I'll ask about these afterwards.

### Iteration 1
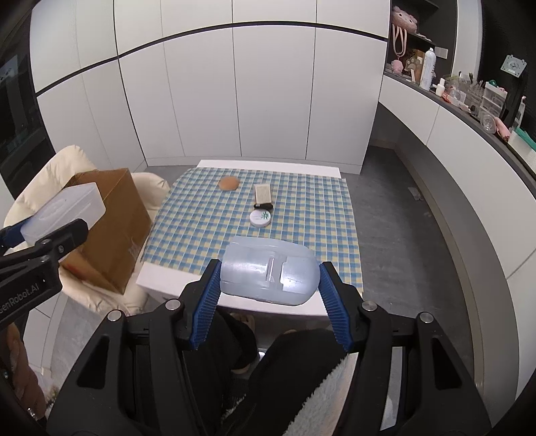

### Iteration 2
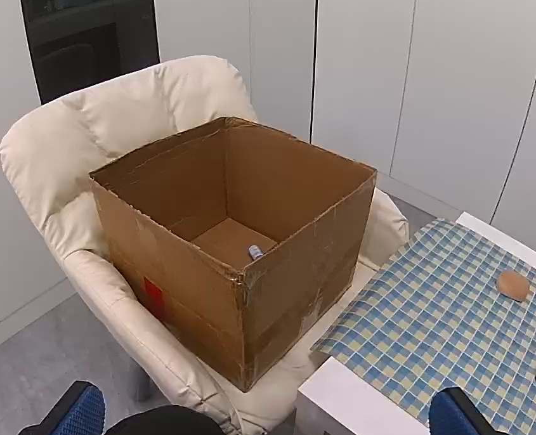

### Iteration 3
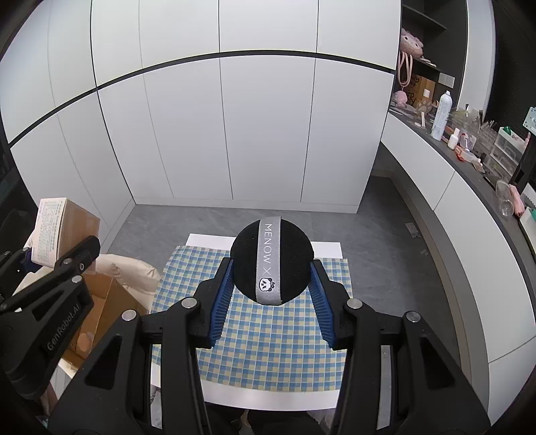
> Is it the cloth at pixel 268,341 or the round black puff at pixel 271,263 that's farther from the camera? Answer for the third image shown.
The cloth
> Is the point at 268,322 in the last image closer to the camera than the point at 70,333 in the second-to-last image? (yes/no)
Yes

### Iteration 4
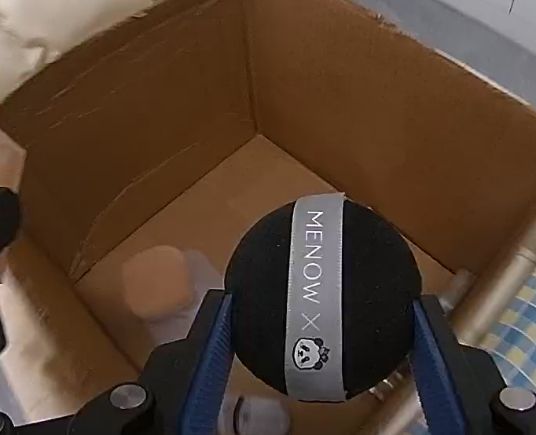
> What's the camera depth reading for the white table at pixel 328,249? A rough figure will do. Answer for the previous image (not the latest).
69 centimetres
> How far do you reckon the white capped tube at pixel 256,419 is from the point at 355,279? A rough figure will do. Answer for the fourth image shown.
29 centimetres
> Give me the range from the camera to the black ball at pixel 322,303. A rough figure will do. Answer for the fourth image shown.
12 centimetres
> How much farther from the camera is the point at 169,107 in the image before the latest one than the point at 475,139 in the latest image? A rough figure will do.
68 centimetres
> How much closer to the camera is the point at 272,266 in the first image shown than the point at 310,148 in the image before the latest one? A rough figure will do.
104 centimetres
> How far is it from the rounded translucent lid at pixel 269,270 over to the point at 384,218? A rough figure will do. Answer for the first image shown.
131 centimetres
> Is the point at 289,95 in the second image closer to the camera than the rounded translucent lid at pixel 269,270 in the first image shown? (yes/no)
No
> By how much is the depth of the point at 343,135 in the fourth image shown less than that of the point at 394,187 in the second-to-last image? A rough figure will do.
133 centimetres
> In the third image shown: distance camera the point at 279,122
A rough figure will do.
105 centimetres
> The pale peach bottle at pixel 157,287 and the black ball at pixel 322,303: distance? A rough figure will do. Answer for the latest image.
31 centimetres
